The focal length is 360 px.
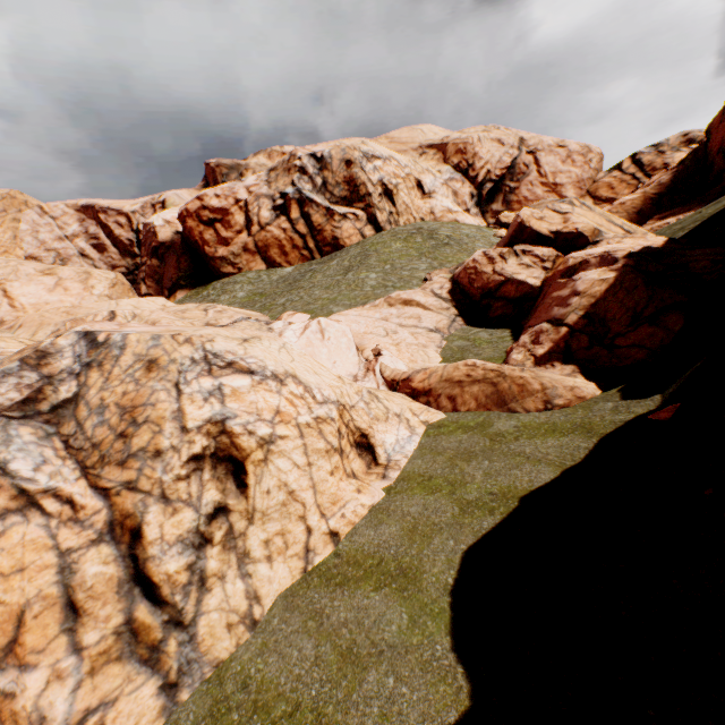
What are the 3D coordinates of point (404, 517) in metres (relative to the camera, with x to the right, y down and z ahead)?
(1.13, 4.10, 9.61)

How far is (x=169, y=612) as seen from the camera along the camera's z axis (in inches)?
282

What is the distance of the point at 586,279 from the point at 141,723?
19.8 m

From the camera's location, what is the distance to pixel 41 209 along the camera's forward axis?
63.8 m

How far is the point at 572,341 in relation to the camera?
1505 centimetres

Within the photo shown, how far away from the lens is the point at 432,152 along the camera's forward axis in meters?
62.4

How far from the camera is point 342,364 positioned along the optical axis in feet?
55.7

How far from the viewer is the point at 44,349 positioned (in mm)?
9180

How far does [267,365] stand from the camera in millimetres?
10266

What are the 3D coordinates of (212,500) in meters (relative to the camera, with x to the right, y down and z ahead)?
(-3.40, 3.12, 8.21)

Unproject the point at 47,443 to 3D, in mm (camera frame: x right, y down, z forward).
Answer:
(-7146, 1835, 8211)

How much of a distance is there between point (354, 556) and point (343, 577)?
0.56 m

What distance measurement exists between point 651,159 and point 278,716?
77.5 m

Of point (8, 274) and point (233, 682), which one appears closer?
point (233, 682)

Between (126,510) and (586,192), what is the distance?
75.8m

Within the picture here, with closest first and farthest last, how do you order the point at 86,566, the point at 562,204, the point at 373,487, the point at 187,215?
the point at 86,566
the point at 373,487
the point at 562,204
the point at 187,215

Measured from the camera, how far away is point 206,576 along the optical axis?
7723 millimetres

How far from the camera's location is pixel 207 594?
7758 millimetres

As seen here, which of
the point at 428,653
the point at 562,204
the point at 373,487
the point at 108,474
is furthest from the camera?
the point at 562,204

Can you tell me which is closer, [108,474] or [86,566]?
[86,566]

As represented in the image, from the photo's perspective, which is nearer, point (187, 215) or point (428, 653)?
point (428, 653)

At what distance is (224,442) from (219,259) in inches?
1746

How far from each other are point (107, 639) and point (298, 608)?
3.60 meters
